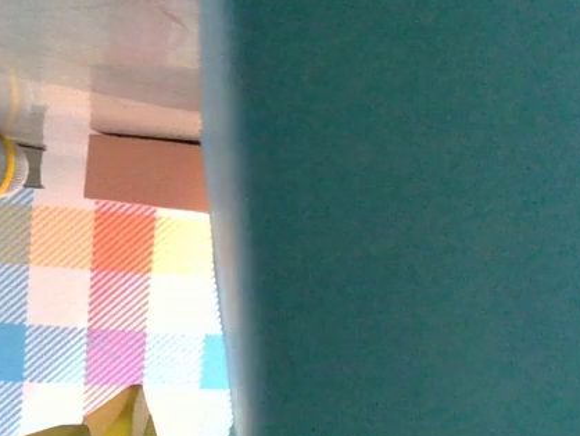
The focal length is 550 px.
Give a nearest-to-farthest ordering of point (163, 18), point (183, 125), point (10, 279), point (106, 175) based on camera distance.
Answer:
1. point (163, 18)
2. point (183, 125)
3. point (106, 175)
4. point (10, 279)

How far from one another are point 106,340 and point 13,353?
134 mm

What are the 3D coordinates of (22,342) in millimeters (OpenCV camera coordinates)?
(-392, 182, 767)

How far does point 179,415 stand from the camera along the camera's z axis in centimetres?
82.0

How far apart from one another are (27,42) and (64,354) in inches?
29.45

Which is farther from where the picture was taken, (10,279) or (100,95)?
(10,279)

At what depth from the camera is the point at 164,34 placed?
11.3cm

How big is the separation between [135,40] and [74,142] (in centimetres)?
35.8

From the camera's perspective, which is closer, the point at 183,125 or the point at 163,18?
the point at 163,18

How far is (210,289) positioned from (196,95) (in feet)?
2.180

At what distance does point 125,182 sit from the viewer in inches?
13.45

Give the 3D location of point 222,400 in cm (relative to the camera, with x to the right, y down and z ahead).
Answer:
(-10.5, 28.5, 83.4)

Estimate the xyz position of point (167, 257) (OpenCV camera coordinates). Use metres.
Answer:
(-0.184, 0.059, 0.805)

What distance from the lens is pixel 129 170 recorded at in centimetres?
34.1

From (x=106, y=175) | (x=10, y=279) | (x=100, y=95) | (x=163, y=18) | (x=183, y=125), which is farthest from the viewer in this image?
(x=10, y=279)

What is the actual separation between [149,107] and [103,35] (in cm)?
10.2

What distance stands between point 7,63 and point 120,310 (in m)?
0.688

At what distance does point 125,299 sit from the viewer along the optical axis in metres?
0.795

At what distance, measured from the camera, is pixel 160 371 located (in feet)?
2.662

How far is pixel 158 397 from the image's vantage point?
0.813 metres

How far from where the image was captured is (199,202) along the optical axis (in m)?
0.347

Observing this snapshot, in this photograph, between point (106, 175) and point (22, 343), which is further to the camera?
point (22, 343)

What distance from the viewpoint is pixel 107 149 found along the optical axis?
0.340 m
